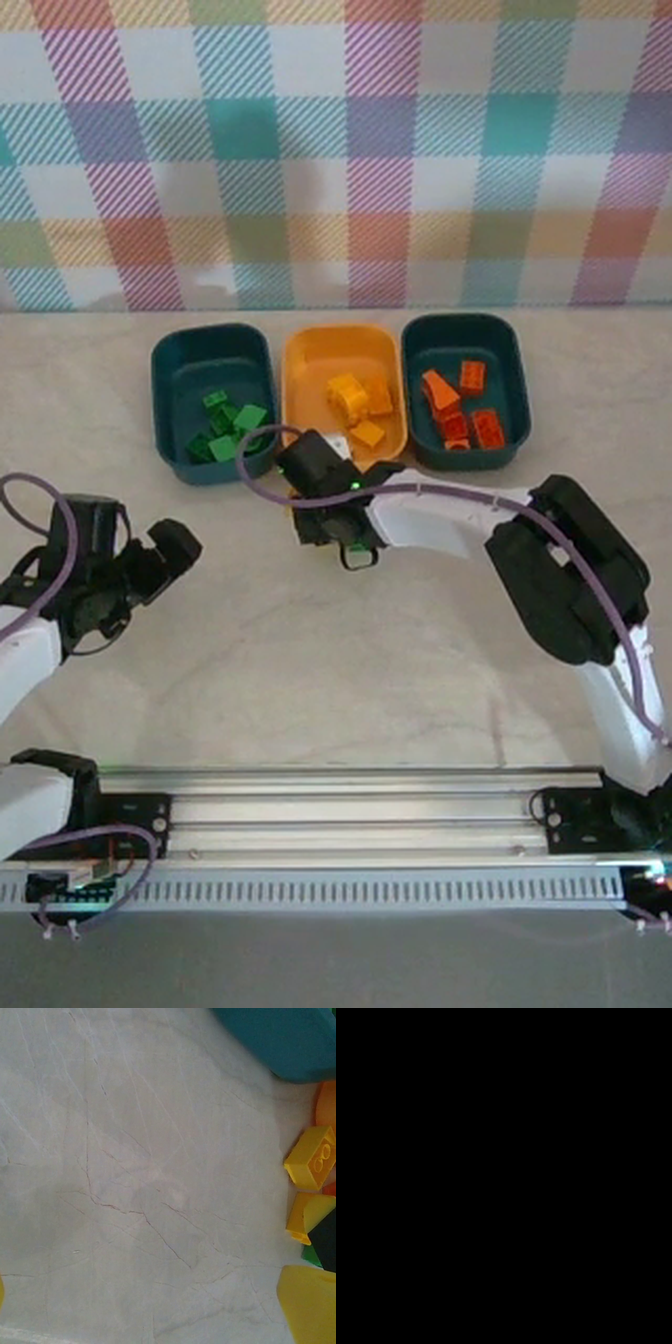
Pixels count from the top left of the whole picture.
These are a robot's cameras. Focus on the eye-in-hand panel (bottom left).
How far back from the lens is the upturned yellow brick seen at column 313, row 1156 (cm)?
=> 22.9 cm
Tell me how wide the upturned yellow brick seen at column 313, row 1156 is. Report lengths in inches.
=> 1.5 in
